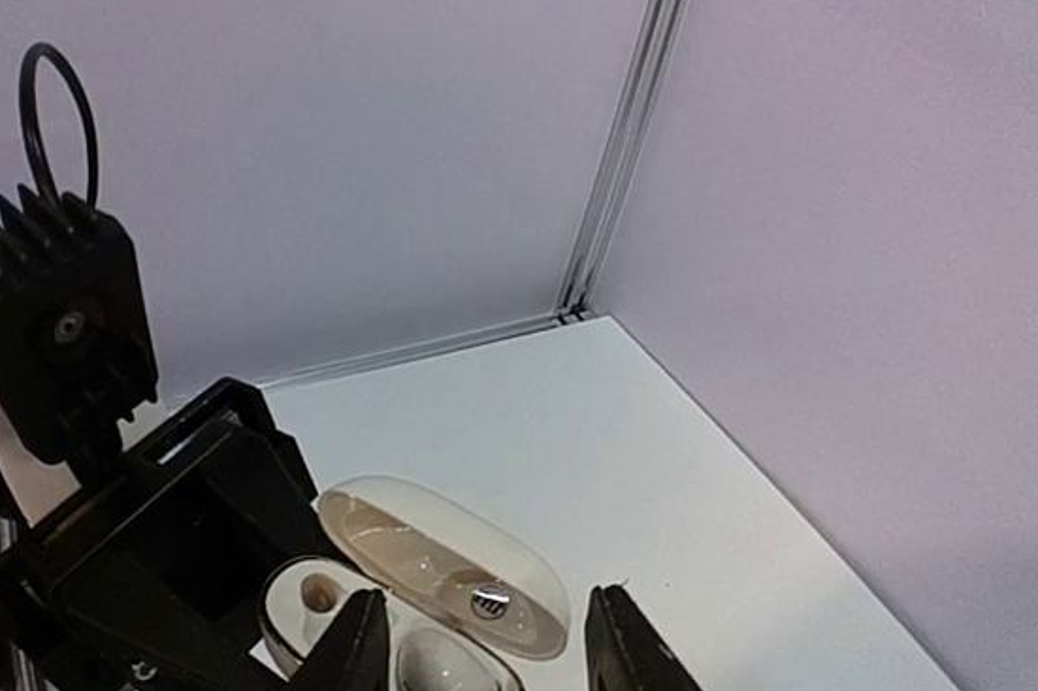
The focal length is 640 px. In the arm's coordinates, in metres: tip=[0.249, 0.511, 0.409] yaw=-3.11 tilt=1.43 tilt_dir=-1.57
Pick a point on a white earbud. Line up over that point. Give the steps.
White earbud: at (445, 684)
Spot straight below the gripper: (475, 648)
Offset right in the picture ≈ -0.005 m
Offset up in the picture ≈ -0.008 m
Picture right, in the arm's axes = (cos(yaw), sin(yaw)) = (cos(-3.11), sin(-3.11)) = (-1.000, -0.032)
Picture up, in the arm's axes = (-sin(yaw), cos(yaw)) = (0.032, -1.000)
Move = offset right × picture right + offset up × picture up = -0.005 × (-1.000, -0.032) + (-0.008) × (0.032, -1.000) = (0.005, 0.008) m
New position = tip + move = (0.249, 0.511) + (0.005, 0.008) = (0.254, 0.519) m
Length of the move = √(0.005² + 0.008²) = 0.009 m
Lined up to begin with (within 0.02 m)? 0.009 < 0.02, so yes
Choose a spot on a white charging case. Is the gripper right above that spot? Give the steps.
White charging case: at (462, 584)
Spot straight below the gripper: (475, 648)
Offset right in the picture ≈ -0.003 m
Offset up in the picture ≈ 0.010 m
Picture right, in the arm's axes = (cos(yaw), sin(yaw)) = (cos(-3.11), sin(-3.11)) = (-1.000, -0.032)
Picture up, in the arm's axes = (-sin(yaw), cos(yaw)) = (0.032, -1.000)
Move = offset right × picture right + offset up × picture up = -0.003 × (-1.000, -0.032) + 0.010 × (0.032, -1.000) = (0.003, -0.010) m
New position = tip + move = (0.249, 0.511) + (0.003, -0.010) = (0.252, 0.501) m
Length of the move = √(0.003² + (-0.010)²) = 0.010 m
Lined up (within 0.02 m)? 0.010 < 0.02, so yes
